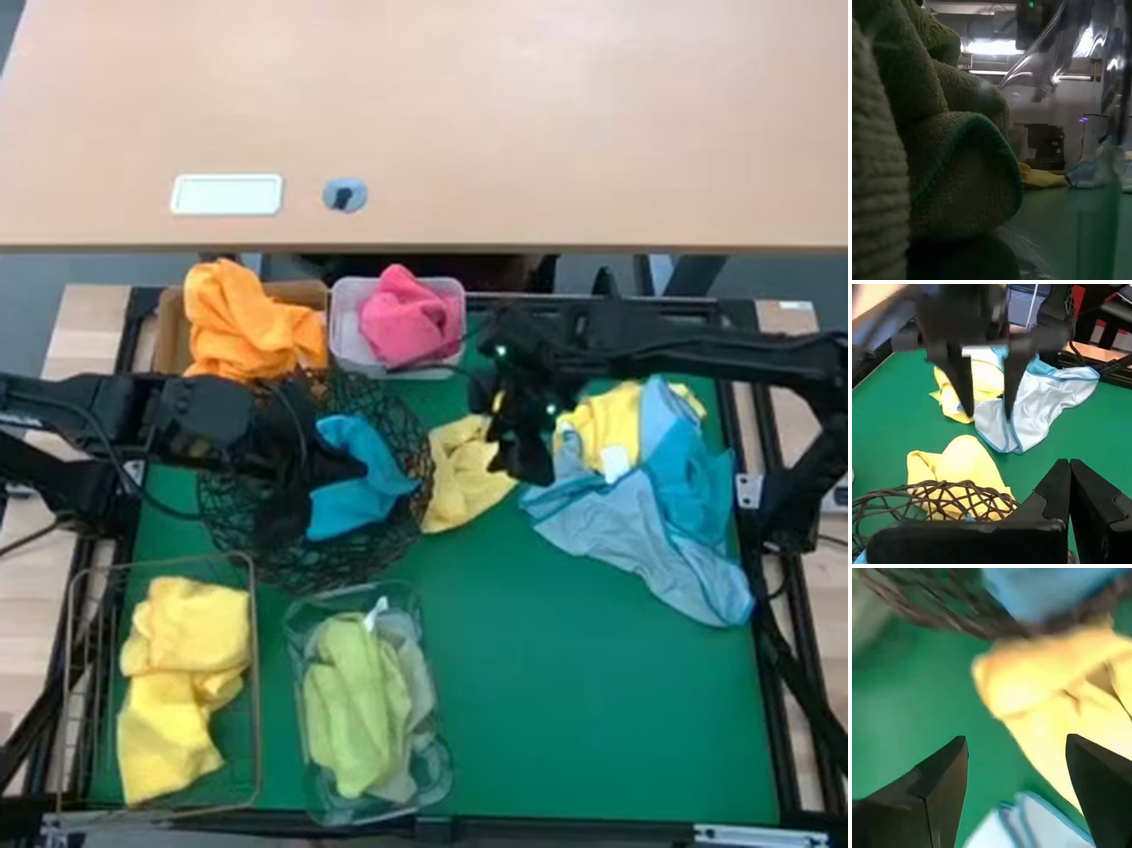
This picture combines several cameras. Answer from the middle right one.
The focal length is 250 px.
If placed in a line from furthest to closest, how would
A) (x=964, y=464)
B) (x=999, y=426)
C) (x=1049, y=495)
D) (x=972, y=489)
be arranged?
1. (x=999, y=426)
2. (x=964, y=464)
3. (x=972, y=489)
4. (x=1049, y=495)

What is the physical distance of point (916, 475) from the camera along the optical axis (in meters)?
0.408

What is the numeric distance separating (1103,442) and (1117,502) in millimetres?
459

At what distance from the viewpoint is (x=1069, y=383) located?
54.6 centimetres

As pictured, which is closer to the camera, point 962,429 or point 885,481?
point 885,481

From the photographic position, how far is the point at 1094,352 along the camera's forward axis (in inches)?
27.31

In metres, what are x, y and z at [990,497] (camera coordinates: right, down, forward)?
(-0.001, 0.082, 0.285)

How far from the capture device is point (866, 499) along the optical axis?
270 mm

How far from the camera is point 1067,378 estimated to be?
21.53 inches

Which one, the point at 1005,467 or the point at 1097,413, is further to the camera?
the point at 1097,413

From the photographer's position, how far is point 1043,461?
443 mm

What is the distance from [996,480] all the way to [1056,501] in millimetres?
344

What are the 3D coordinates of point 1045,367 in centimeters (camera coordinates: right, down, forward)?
(11.5, -12.2, 53.3)

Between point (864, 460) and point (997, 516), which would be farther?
point (864, 460)

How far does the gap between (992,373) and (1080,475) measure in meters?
0.437

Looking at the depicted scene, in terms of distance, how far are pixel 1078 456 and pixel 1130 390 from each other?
0.283 metres

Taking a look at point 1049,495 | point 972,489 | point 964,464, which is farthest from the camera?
point 964,464

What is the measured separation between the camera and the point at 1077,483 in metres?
0.078

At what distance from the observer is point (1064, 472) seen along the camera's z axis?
8.5cm

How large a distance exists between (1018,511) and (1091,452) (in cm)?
44.0

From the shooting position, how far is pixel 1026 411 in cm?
48.8

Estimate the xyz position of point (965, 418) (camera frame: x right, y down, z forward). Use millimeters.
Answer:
(-48, -9, 493)

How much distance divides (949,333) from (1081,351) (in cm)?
57.8
